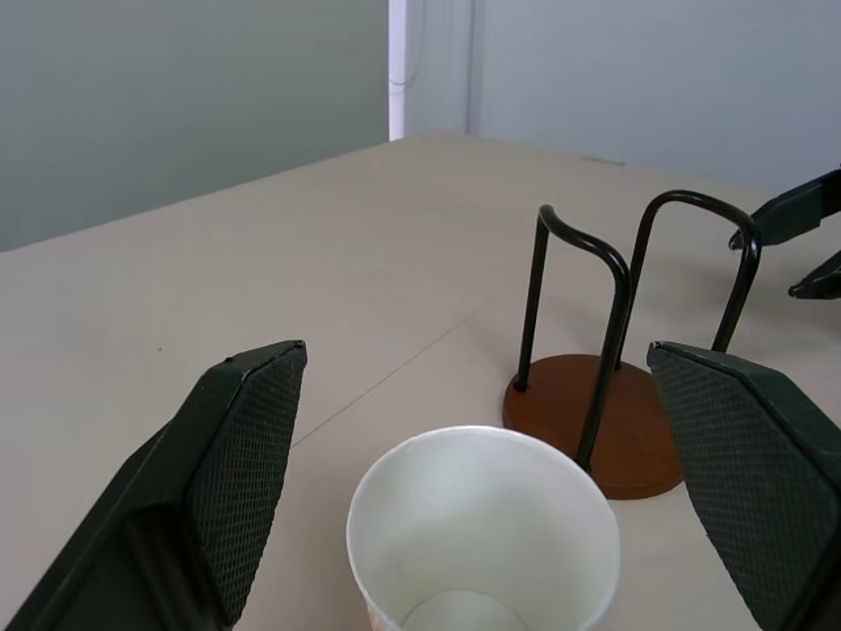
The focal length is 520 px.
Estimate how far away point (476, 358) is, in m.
0.337
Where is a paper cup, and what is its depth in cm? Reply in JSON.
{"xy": [439, 535], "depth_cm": 18.7}
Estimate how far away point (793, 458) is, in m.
0.064
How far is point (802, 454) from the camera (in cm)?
6.3
